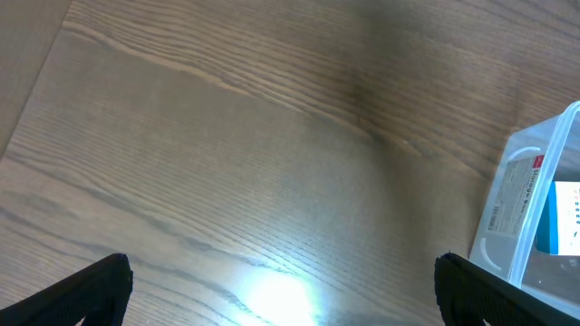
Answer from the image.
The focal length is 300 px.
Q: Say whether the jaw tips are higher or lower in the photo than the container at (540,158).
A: lower
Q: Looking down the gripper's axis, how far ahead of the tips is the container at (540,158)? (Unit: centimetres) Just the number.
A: 19
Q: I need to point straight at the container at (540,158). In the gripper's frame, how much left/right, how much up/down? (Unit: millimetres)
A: right by 242; down by 47
